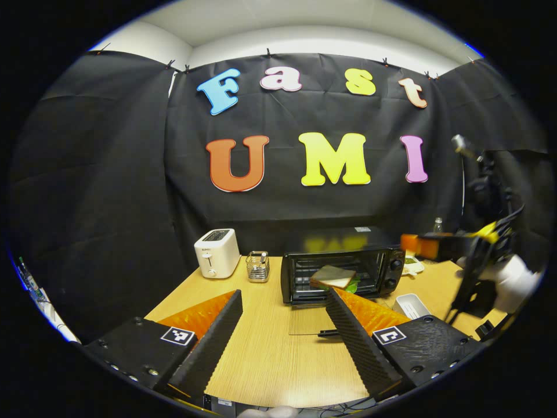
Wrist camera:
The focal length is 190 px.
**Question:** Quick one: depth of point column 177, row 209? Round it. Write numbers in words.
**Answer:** thirty-three inches

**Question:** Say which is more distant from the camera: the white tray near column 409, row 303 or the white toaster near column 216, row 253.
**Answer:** the white toaster

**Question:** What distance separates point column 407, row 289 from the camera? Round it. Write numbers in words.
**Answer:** sixteen inches

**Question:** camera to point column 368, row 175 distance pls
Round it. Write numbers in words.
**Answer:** thirty inches

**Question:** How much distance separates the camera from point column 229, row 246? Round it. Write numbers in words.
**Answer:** twenty-five inches

